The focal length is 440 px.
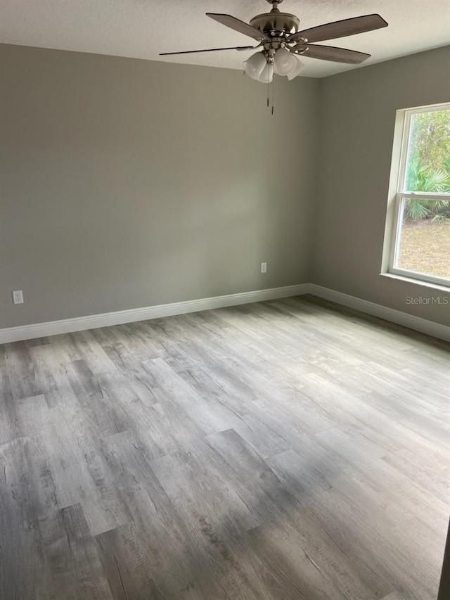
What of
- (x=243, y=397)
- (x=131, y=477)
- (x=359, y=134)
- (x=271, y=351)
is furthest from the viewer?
(x=359, y=134)

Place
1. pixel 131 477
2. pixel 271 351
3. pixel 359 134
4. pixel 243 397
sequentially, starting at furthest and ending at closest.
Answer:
pixel 359 134, pixel 271 351, pixel 243 397, pixel 131 477

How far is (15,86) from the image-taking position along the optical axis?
352 cm

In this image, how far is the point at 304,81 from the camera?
4781mm

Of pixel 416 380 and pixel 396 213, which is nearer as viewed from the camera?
pixel 416 380

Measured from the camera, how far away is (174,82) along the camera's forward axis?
4.10m

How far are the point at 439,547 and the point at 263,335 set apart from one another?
2.47 meters

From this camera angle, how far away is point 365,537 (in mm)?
1790

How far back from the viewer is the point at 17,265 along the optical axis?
3811 mm

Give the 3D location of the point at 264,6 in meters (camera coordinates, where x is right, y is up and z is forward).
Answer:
(0.23, 1.77, 2.66)

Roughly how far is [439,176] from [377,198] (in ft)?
2.07

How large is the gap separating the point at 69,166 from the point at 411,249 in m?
3.25

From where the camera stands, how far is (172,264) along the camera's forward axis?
4.50 metres

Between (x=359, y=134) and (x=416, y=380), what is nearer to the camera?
(x=416, y=380)

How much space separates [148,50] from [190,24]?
0.82 meters

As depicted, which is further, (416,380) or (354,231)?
(354,231)

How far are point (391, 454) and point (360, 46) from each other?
121 inches

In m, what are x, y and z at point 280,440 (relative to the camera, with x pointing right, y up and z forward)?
(0.31, -0.78, 2.45)

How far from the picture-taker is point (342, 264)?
4.94 meters

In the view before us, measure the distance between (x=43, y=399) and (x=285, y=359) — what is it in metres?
1.81

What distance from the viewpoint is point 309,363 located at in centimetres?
346

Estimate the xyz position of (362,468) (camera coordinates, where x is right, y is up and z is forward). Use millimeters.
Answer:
(691, -848, 2217)

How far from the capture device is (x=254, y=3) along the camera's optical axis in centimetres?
260
